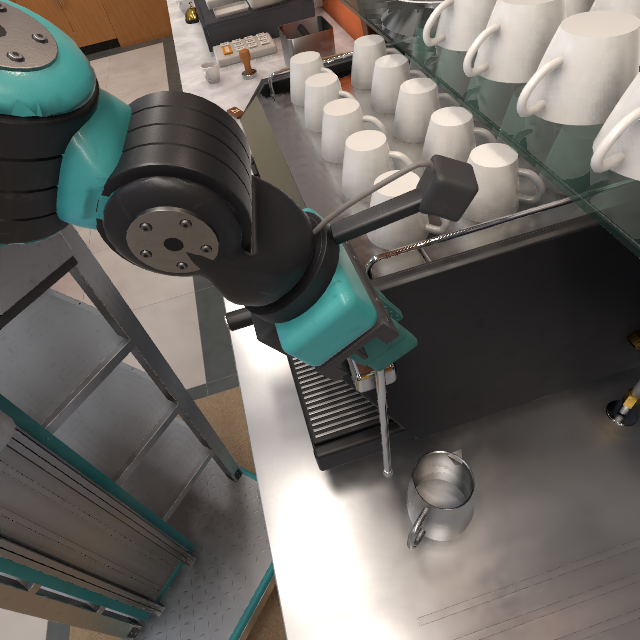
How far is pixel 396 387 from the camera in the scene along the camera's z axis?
51.3 centimetres

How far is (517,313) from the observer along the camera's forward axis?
47.2 cm

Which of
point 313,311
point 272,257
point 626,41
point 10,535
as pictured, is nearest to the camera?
point 272,257

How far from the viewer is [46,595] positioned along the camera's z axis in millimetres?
938

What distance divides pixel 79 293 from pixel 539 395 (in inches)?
96.60

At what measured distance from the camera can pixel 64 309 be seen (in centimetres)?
101.2

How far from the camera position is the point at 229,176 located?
195mm

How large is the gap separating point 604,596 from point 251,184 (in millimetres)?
593

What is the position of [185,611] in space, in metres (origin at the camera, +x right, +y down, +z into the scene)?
(-0.378, 0.819, 1.284)

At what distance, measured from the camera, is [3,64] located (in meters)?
0.15

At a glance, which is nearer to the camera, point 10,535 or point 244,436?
point 10,535

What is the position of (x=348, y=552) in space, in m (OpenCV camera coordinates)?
(0.036, 0.296, 0.582)

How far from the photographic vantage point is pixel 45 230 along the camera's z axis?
0.20 m

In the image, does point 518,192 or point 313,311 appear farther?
point 518,192

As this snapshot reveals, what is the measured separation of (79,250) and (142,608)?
95.8cm

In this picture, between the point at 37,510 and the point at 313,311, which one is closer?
the point at 313,311

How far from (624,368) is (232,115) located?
120.9cm

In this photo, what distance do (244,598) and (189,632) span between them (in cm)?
16.5

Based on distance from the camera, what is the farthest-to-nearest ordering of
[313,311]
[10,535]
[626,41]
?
[10,535]
[626,41]
[313,311]

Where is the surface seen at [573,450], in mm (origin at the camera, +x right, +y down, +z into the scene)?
(346, 178, 623)

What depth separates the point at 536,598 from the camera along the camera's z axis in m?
0.52

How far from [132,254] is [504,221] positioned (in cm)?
32.3

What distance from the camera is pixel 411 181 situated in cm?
41.5
